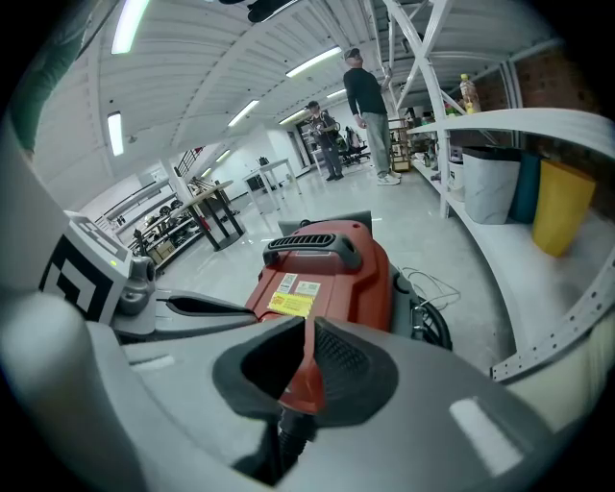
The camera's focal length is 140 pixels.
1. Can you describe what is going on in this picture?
A gripper is holding part of a red and black machine in a large indoor workspace. Two people stand further back, with tables on the left side of the room. White shelving on the right holds several containers.
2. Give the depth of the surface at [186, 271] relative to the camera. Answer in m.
About 1.77 metres.
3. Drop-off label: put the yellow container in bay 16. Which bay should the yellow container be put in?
The yellow container should go in bay 16.
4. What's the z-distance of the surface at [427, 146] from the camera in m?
About 1.51 metres.
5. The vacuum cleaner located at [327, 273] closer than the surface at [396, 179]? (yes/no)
Yes.
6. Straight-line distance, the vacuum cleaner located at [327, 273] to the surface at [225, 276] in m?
About 1.32 metres.
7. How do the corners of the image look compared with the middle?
The corners are dark, while the middle is much brighter.
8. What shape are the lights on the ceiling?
They are long, narrow strips.
